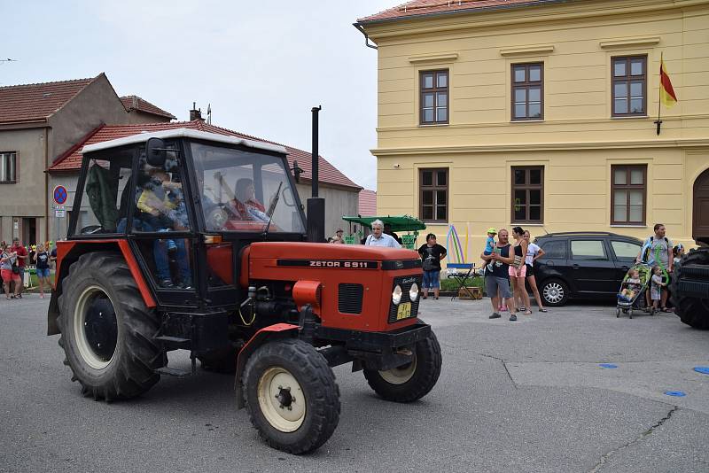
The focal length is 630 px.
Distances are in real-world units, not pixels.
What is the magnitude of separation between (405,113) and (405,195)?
106 inches

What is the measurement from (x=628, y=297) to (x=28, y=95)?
89.2ft

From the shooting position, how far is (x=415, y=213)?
2097 centimetres

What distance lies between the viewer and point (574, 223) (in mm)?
19469

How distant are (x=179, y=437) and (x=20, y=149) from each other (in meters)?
25.6

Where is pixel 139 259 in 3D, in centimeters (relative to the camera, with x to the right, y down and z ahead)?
(-191, 21, 559)

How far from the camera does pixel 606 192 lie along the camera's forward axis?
19172mm

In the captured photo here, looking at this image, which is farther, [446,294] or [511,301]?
[446,294]

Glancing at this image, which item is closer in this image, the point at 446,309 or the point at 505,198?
the point at 446,309

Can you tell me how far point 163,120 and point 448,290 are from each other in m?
22.1

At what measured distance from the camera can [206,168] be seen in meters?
5.45

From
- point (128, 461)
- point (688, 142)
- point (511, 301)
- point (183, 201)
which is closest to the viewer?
point (128, 461)

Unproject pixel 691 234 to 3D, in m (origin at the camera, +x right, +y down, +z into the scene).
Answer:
(10.01, -0.07, 18.66)

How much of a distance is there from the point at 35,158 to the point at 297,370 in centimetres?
2579

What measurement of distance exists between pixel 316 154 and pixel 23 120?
2434 centimetres

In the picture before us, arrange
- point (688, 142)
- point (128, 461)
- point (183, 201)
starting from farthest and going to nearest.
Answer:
point (688, 142), point (183, 201), point (128, 461)

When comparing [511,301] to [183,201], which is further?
[511,301]

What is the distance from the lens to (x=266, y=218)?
5.72m

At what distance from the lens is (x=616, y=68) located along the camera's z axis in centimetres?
1911

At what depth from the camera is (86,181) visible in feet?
20.4

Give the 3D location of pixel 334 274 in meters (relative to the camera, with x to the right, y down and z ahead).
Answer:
(-0.15, 0.29, 4.88)

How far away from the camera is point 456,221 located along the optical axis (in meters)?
20.5

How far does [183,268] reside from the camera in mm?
5383
